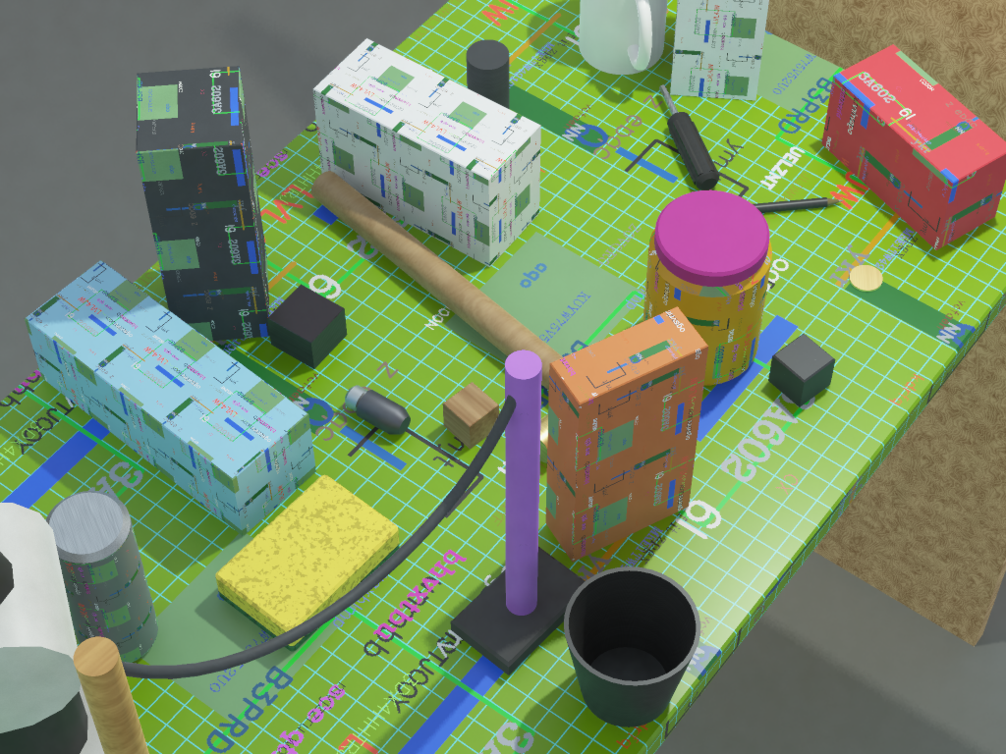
Q: To pick up the block at (307,326), how wide is it across? Answer in m. Return JSON.
A: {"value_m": 0.05}
Q: How far does the plug at (377,409) lie from the point of view of this shot? Answer in m. Return JSON.
A: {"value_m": 1.46}
Q: Between the cup at (631,642) and the mug at (622,33), which is nearer the lens? Return JSON.
A: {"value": "cup"}
